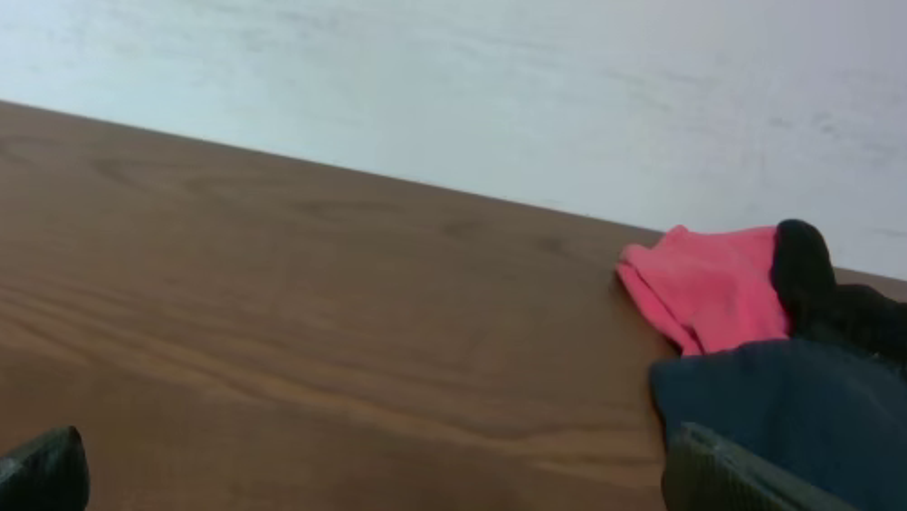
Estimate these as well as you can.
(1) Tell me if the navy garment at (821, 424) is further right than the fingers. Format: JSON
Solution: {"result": true}
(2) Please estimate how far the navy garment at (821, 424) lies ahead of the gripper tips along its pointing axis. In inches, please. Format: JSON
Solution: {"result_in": 6.8}
